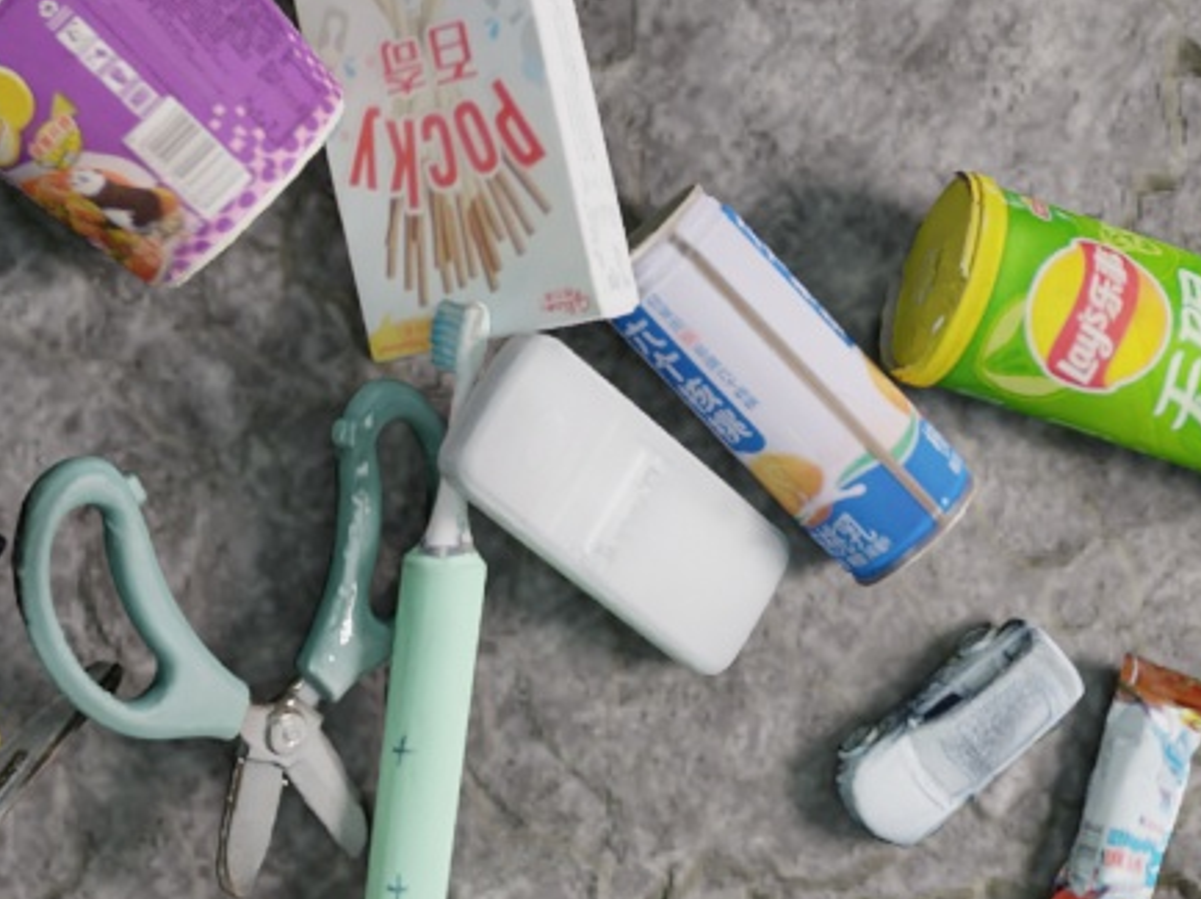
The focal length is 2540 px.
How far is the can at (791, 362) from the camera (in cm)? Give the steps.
Opposite edges: (643, 237), (930, 545)
Real size ≈ 13.6 cm
Apparent size = √((930 − 643)² + (545 − 237)²) = 421 px
Depth = focal length × real size / apparent size = 2540 × 13.6 / 421 = 82.1 cm
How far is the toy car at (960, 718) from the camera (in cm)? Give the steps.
Opposite edges: (853, 819), (1059, 646)
Real size ≈ 9.0 cm
Apparent size = √((1059 − 853)² + (819 − 646)²) = 269 px
Depth = focal length × real size / apparent size = 2540 × 9.0 / 269 = 85.0 cm
